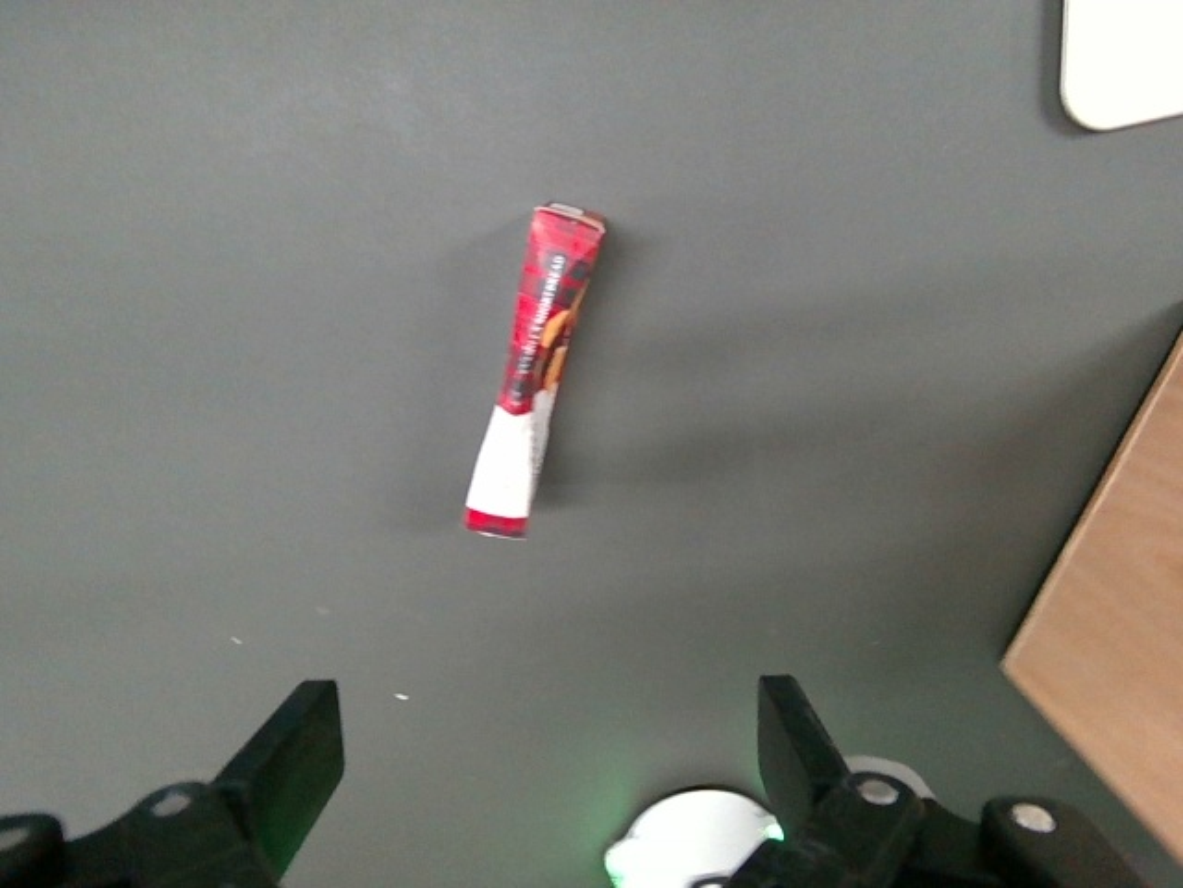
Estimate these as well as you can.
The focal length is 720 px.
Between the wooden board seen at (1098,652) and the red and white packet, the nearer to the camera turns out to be the red and white packet.
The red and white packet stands one hundred seven millimetres high.
